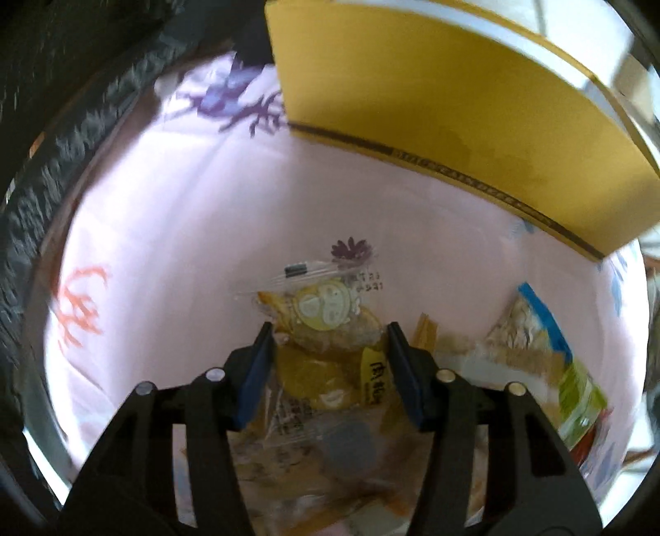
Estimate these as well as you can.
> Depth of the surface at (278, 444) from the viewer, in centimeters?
Approximately 10 centimeters.
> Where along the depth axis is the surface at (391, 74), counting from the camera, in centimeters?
11 centimeters, roughly.
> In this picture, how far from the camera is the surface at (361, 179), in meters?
Close to 0.18 meters.
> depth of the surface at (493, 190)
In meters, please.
Close to 0.16 meters.
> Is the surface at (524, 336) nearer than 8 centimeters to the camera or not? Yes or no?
no
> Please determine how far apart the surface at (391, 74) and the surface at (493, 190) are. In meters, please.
The distance is about 0.11 meters.
